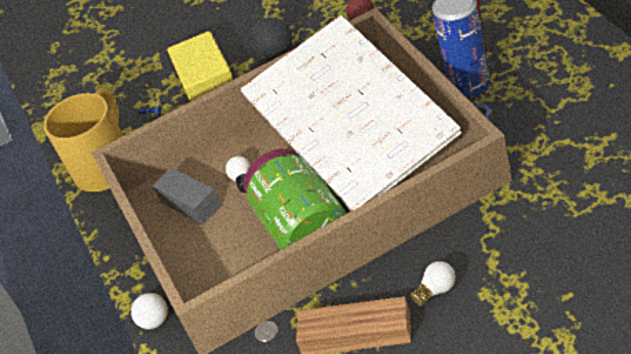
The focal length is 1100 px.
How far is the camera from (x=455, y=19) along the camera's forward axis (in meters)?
1.276

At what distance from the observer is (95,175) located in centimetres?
139.4

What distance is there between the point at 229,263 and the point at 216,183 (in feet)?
0.435

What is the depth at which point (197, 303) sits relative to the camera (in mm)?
1149

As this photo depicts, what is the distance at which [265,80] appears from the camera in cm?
132.4

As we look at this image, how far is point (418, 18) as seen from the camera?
1499 mm

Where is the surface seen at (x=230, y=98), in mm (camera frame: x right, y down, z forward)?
(-106, -98, 1384)

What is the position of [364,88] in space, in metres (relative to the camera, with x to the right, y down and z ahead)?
(0.057, -0.103, 1.289)

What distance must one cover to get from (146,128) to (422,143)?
13.70 inches

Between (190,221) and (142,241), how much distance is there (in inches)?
4.54

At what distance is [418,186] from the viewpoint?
119.3cm

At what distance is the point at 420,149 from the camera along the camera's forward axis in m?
1.233

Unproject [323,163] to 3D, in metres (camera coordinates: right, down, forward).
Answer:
(0.009, -0.016, 1.250)

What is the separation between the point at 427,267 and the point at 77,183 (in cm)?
49.6

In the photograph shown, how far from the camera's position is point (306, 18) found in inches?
61.32

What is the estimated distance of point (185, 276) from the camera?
1277mm

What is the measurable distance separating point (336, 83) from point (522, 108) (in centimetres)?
23.2
